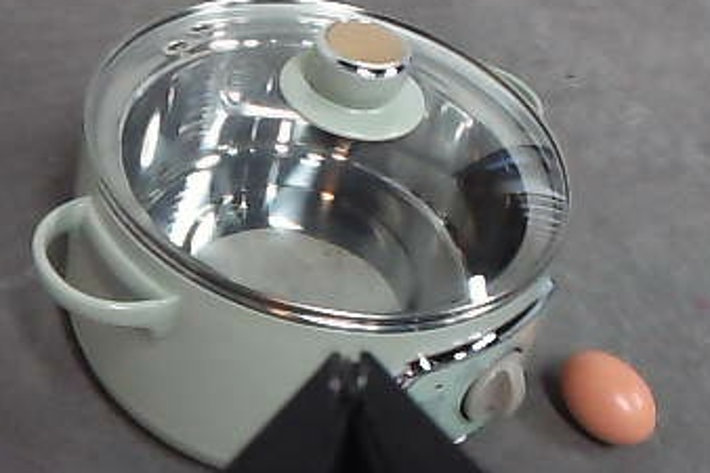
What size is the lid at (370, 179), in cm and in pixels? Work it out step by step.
Physical size ≈ 23.3 cm
Edge pixels: (90, 86), (555, 241)
Size in the image = √((555 − 90)² + (241 − 86)²) = 490 px
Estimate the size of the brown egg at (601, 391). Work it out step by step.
Physical size ≈ 5.7 cm
Edge pixels: (569, 359), (646, 436)
Size in the image = √((646 − 569)² + (436 − 359)²) = 109 px
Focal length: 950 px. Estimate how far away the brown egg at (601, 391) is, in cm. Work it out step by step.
Depth = focal length × physical size ÷ size in the image = 950 × 5.7 ÷ 109 = 49.7 cm
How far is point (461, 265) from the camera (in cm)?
53.6
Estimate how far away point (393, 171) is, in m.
0.56
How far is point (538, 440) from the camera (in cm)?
52.9
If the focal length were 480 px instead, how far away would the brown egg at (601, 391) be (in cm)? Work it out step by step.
Depth = focal length × physical size ÷ size in the image = 480 × 5.7 ÷ 109 = 25.1 cm
